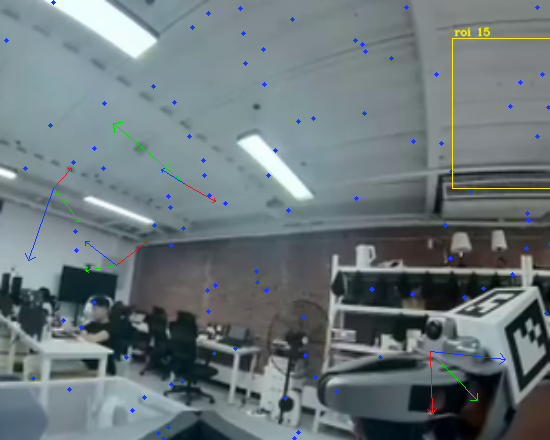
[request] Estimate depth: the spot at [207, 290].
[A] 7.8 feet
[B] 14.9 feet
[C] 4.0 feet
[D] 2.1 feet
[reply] [B]
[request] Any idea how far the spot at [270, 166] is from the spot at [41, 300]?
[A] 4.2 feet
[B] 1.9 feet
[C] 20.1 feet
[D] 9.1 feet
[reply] [D]
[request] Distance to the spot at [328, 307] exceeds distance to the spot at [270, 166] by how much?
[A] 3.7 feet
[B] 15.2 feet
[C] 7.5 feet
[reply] [A]
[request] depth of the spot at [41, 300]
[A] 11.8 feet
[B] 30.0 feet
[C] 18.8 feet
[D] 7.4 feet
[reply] [D]
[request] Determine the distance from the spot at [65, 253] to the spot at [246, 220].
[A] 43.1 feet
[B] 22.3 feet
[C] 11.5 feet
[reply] [C]
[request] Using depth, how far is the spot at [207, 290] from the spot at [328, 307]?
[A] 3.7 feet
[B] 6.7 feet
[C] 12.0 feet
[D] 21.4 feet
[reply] [B]
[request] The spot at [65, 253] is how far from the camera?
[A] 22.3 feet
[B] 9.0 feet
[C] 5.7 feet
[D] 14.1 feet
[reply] [D]
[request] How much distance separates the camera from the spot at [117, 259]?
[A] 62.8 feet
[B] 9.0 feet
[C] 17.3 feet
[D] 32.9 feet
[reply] [C]
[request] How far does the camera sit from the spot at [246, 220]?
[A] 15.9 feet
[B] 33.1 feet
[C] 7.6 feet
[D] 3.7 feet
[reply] [A]
